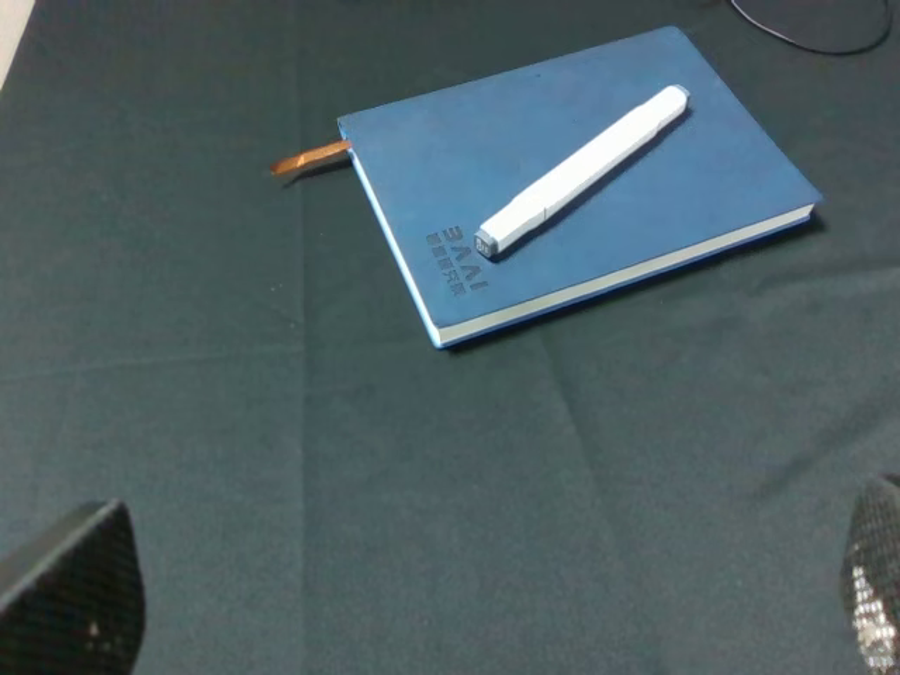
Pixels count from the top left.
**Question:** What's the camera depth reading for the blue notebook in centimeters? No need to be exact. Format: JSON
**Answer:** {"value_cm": 44}

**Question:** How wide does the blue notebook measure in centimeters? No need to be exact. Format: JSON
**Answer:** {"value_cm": 21}

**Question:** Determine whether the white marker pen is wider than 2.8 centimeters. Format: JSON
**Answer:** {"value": false}

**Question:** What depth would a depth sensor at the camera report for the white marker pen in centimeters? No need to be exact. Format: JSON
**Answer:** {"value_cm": 41}

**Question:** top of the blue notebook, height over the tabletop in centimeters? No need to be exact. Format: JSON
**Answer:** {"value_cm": 2}

